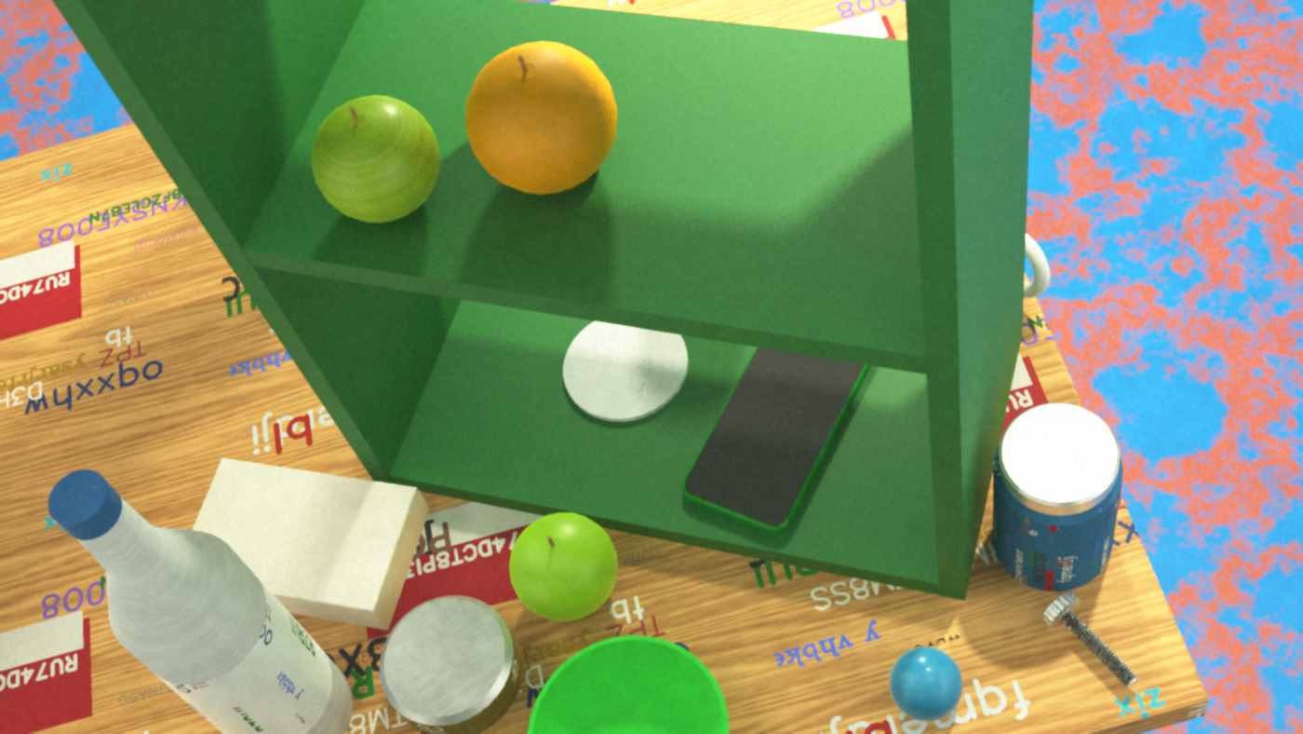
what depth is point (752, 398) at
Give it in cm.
108.2
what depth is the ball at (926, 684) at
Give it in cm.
94.3
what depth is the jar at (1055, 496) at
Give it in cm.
90.8
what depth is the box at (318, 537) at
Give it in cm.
107.4
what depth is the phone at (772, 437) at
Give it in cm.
106.4
